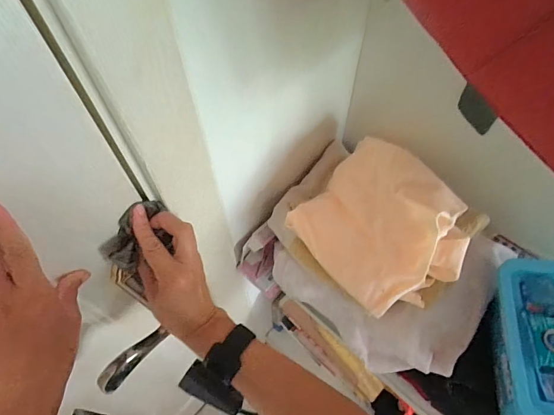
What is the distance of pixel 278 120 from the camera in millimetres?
476

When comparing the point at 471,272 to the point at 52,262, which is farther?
the point at 471,272

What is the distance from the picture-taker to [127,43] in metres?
0.249

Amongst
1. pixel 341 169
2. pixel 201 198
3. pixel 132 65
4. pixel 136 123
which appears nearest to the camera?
pixel 132 65

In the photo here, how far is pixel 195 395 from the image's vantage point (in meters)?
0.406

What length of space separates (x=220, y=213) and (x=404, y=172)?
0.238 meters

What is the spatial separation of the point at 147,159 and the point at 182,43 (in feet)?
0.331

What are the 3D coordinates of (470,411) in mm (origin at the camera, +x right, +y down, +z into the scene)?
(255, 269, 497)

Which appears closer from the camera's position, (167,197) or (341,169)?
(167,197)

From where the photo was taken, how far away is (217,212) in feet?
1.569

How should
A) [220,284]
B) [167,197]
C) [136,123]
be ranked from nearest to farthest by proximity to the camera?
[136,123] → [167,197] → [220,284]

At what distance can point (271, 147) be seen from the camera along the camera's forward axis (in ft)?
1.667

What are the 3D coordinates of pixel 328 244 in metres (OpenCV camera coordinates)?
(0.067, 0.048, 0.492)

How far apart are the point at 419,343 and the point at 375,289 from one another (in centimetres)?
10.6

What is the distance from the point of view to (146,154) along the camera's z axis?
32.3cm

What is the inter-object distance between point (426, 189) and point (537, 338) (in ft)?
0.644

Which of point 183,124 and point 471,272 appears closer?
point 183,124

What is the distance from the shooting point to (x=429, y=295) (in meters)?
0.468

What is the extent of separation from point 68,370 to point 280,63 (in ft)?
1.133

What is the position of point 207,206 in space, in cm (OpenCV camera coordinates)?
(-8.3, -0.1, 45.3)

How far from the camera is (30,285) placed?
281 mm

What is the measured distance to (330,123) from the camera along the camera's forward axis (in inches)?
23.47

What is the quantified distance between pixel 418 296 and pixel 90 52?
408 mm
